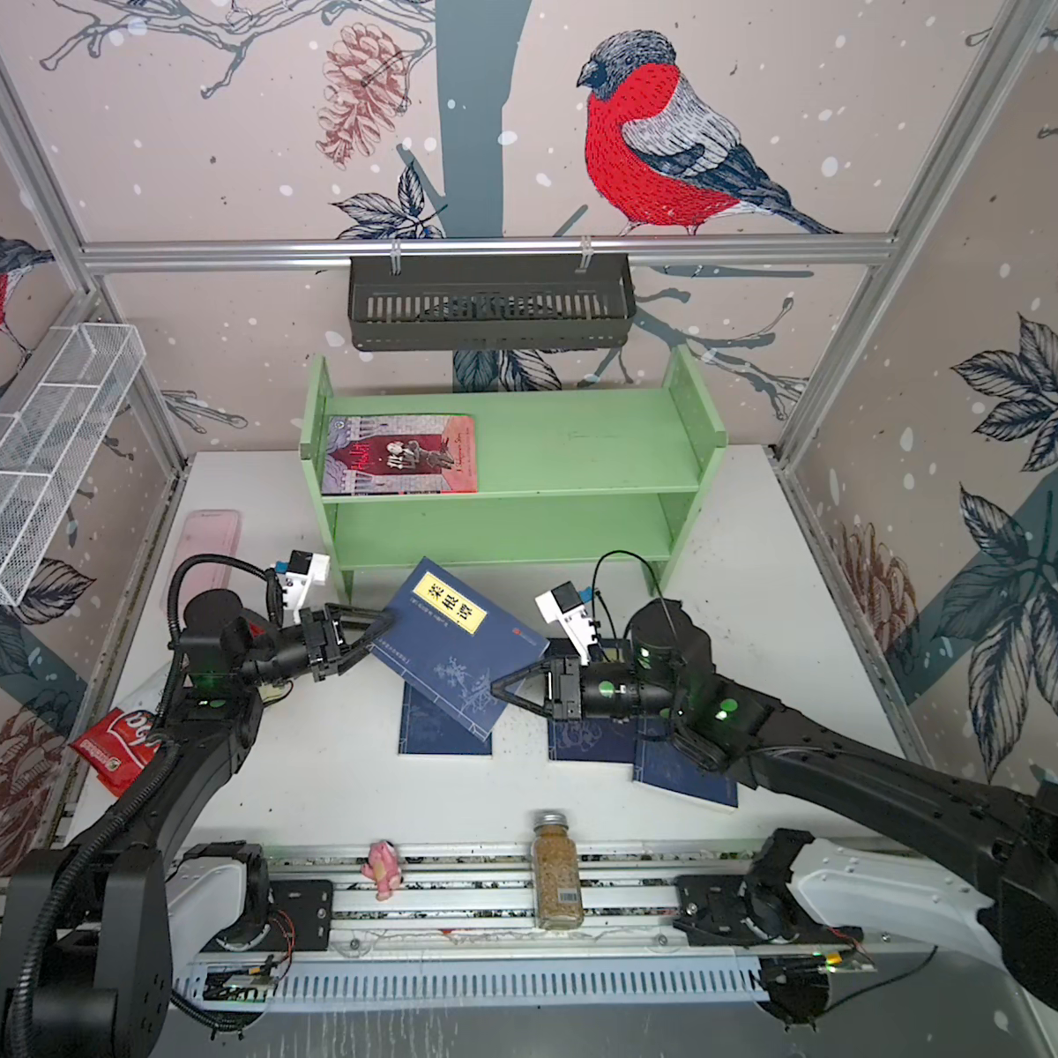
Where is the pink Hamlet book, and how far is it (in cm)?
(361, 456), 83.8 cm
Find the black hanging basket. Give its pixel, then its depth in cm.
(422, 308), 107.3 cm
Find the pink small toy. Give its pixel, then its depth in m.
(383, 868), 0.759 m
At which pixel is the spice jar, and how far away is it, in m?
(556, 892), 0.714 m
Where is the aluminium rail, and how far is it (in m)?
(450, 905), 0.763 m
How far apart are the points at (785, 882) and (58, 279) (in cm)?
118.4
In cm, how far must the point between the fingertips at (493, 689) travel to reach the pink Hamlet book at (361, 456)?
33.9
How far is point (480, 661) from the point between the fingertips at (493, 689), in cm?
3.4
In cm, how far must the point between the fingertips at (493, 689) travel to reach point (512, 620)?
7.9
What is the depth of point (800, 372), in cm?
113.5
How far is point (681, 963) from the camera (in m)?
0.715
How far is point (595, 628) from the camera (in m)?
0.700
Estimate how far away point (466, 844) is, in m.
0.809
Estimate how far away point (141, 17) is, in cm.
74.6
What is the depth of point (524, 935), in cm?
73.3
